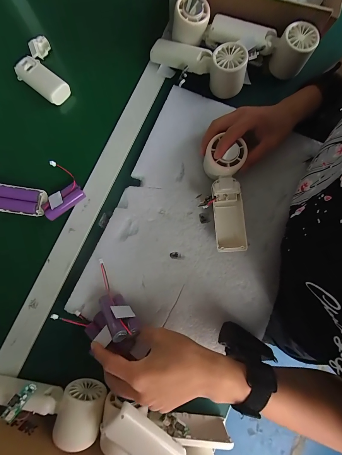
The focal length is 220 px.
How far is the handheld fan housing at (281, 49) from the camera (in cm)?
35.6
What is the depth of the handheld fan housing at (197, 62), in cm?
35.3
